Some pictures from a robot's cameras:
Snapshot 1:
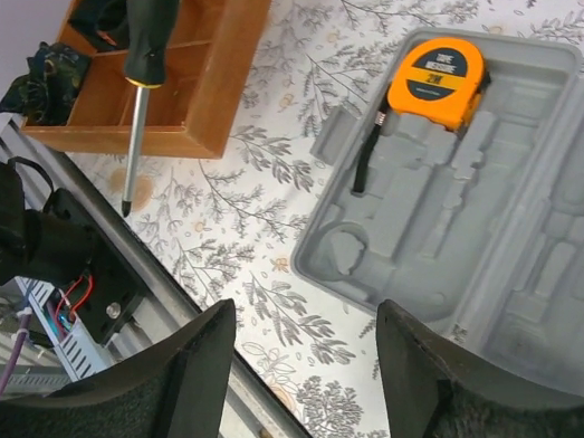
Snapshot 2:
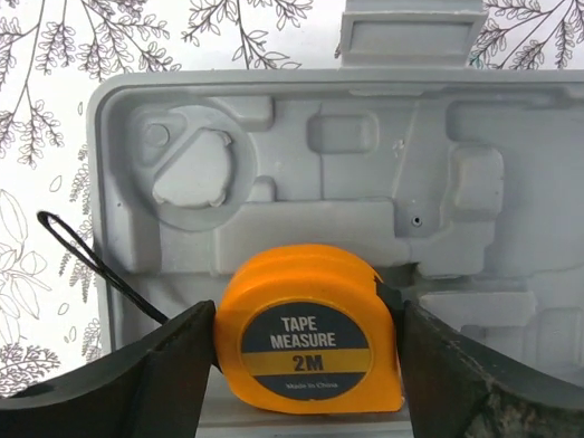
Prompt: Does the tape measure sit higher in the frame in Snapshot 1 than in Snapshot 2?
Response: Yes

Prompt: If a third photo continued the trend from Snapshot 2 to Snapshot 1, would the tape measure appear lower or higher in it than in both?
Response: Higher

